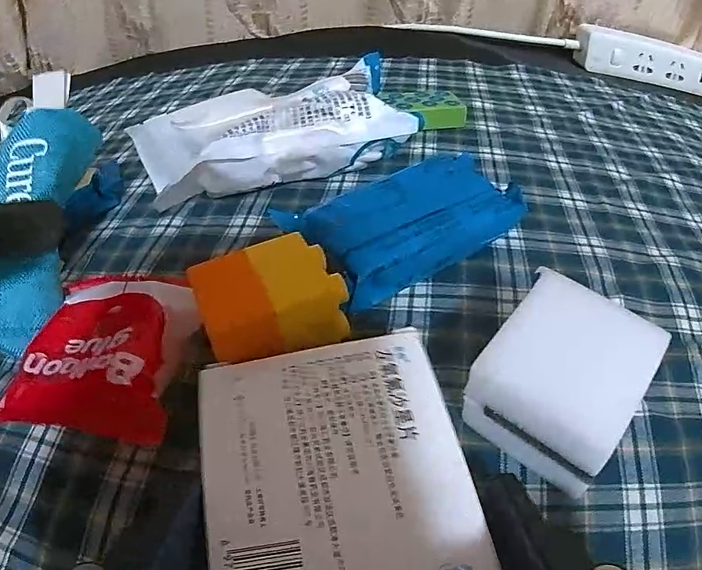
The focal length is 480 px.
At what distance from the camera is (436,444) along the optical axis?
107 mm

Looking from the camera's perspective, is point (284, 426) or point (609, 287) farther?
point (609, 287)

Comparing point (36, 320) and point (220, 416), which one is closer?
point (220, 416)

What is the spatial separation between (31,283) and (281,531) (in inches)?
4.82

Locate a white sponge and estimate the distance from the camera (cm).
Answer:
(565,369), 11.5 cm

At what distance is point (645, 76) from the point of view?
1.265 ft

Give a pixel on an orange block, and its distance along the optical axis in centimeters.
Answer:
(260, 303), 13.2 centimeters

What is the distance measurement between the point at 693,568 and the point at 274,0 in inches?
20.80

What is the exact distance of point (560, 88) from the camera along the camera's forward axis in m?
0.344

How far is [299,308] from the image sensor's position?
0.132 metres

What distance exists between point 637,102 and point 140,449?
0.422 metres

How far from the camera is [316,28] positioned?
1.479 ft

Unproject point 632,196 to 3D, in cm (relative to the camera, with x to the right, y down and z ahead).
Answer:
(15.0, -5.2, 22.6)

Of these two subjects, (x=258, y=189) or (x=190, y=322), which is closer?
(x=190, y=322)

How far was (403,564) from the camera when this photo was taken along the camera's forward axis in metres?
0.086

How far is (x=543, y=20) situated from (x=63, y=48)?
1.744 ft

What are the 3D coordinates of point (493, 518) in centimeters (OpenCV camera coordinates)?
(3.1, 5.0, 9.2)

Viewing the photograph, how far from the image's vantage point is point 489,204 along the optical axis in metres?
0.181

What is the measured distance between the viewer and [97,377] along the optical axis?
12.4 cm

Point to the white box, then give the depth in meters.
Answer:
(345, 526), 0.093 meters
